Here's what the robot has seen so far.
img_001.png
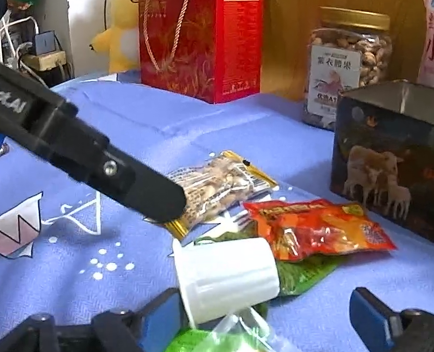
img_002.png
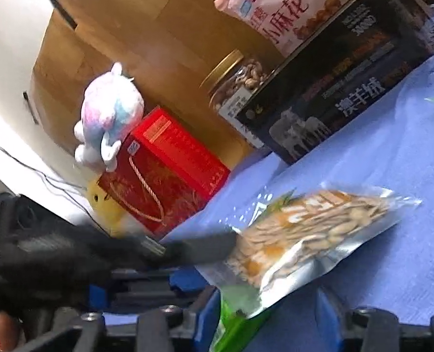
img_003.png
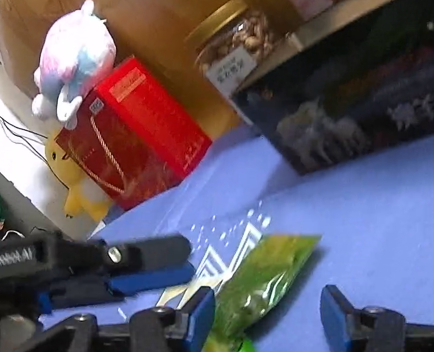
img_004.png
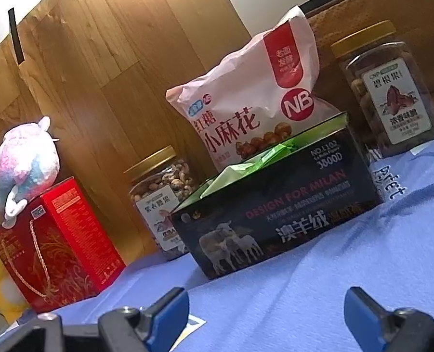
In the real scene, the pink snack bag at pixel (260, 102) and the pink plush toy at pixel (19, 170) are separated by 16 inches, point to point.
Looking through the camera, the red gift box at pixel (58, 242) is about 22 inches away.
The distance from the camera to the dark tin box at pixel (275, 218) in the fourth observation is 13 inches.
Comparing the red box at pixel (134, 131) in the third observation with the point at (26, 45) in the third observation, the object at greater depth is the point at (26, 45) in the third observation.
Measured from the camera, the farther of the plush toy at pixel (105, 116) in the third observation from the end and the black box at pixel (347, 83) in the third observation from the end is the plush toy.
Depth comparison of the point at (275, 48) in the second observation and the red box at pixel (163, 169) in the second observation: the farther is the red box at pixel (163, 169) in the second observation.
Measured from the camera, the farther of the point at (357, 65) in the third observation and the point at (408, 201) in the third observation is the point at (357, 65) in the third observation.
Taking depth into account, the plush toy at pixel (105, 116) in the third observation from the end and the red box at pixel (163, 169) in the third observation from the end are 6 inches apart.
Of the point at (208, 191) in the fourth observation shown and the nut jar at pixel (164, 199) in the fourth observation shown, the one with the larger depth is the nut jar at pixel (164, 199) in the fourth observation shown.
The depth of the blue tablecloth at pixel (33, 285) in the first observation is 8 inches.
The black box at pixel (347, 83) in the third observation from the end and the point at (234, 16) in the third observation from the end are 13 inches apart.
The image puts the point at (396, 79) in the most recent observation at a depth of 15 inches.
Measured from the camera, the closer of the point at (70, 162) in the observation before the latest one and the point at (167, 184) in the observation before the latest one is the point at (167, 184) in the observation before the latest one.
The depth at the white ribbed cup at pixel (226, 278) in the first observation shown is 5 inches.
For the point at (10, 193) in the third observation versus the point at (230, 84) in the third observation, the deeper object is the point at (10, 193) in the third observation.
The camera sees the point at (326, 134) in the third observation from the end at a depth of 13 inches.
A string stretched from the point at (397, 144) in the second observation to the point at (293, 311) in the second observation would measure 5 inches.
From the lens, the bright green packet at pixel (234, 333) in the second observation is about 8 inches away.
